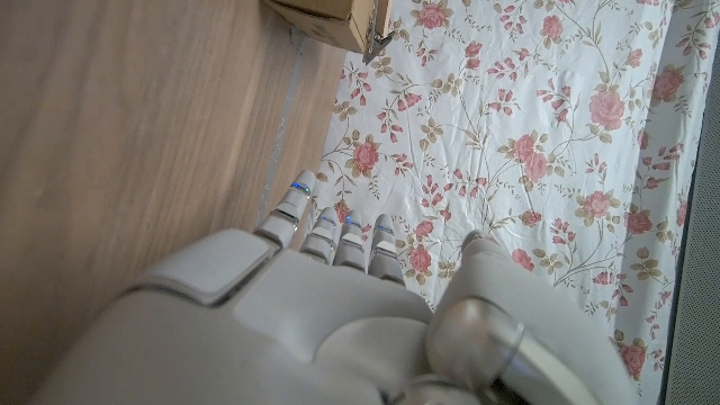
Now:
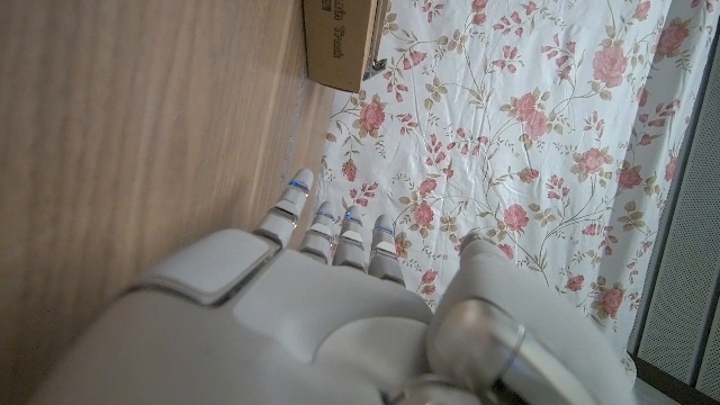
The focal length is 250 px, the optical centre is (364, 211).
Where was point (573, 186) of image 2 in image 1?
[579, 230]
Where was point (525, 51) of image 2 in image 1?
[521, 94]
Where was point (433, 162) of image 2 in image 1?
[430, 204]
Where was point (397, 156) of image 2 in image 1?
[391, 198]
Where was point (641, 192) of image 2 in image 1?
[653, 238]
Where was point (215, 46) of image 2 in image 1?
[131, 95]
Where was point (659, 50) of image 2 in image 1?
[655, 94]
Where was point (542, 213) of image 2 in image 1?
[548, 259]
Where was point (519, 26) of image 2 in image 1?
[513, 71]
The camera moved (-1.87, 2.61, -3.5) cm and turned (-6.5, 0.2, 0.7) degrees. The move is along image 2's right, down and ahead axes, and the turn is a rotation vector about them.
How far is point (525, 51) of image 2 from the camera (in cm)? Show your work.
In image 1: (521, 94)
Lens distortion: small, but non-square pixels can throw off triangulation
Estimated depth ≈ 57.8 cm
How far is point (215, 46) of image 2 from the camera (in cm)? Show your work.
In image 1: (131, 95)
Lens distortion: small, but non-square pixels can throw off triangulation
Estimated depth ≈ 13.3 cm
